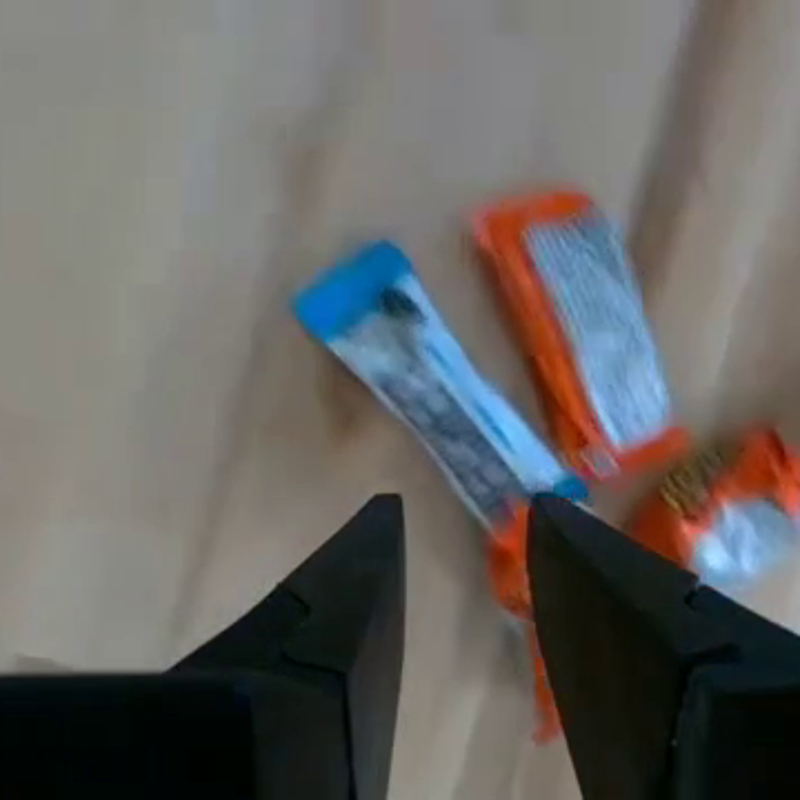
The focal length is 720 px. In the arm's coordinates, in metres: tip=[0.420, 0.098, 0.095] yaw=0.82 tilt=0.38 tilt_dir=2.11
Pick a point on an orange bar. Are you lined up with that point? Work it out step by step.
Orange bar: at (583, 323)
Where the gripper would land: (405, 466)
Offset right in the picture ≈ 0.049 m
Offset up in the picture ≈ 0.041 m
Picture right, in the arm's axes = (cos(yaw), sin(yaw)) = (cos(0.82), sin(0.82)) = (0.682, 0.731)
Picture up, in the arm's axes = (-sin(yaw), cos(yaw)) = (-0.731, 0.682)
Move = offset right · picture right + offset up · picture up = 0.049 · (0.682, 0.731) + 0.041 · (-0.731, 0.682) = (0.003, 0.064) m
Target = tip + move = (0.420, 0.098) + (0.003, 0.064) = (0.423, 0.162) m
Distance to move = √(0.003² + 0.064²) = 0.064 m
Lined up (within 0.02 m)? 0.064 ≥ 0.02, so no
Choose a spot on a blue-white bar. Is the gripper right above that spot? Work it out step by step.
Blue-white bar: at (430, 401)
Where the gripper would land: (405, 466)
Offset right in the picture ≈ 0.006 m
Offset up in the picture ≈ 0.019 m
Picture right, in the arm's axes = (cos(yaw), sin(yaw)) = (cos(0.82), sin(0.82)) = (0.682, 0.731)
Picture up, in the arm's axes = (-sin(yaw), cos(yaw)) = (-0.731, 0.682)
Move = offset right · picture right + offset up · picture up = 0.006 · (0.682, 0.731) + 0.019 · (-0.731, 0.682) = (-0.010, 0.017) m
Target = tip + move = (0.420, 0.098) + (-0.010, 0.017) = (0.410, 0.115) m
Distance to move = √((-0.010)² + 0.017²) = 0.01972 m
Lined up (within 0.02 m)? 0.01972 < 0.02, so yes
